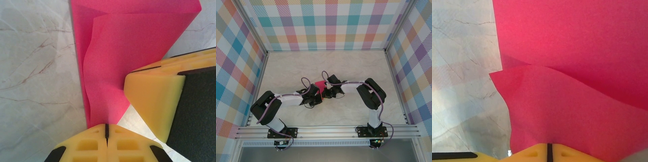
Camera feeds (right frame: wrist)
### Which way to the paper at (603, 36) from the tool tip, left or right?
right

